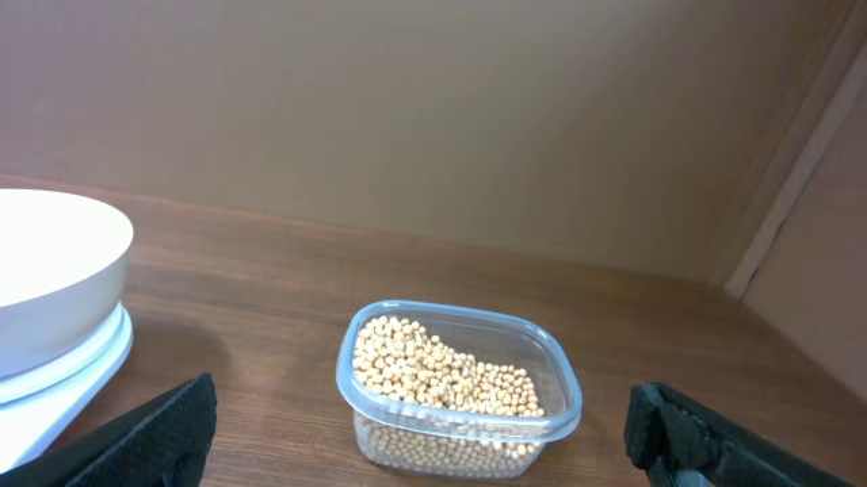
| the scale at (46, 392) from gripper fingertips | 299 mm |
| jaw tip to the white bowl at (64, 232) distance | 373 mm |
